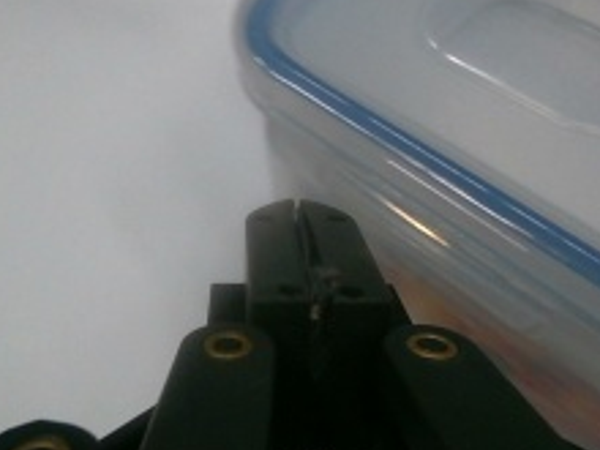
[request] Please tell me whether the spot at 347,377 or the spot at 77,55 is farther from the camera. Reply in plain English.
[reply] Of the pair the spot at 347,377 and the spot at 77,55, the one farther out is the spot at 77,55.
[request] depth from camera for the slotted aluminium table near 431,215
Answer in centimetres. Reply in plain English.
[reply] I can't see the slotted aluminium table here.
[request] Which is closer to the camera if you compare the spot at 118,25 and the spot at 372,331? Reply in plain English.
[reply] For the spot at 118,25 versus the spot at 372,331, closer to the camera is the spot at 372,331.
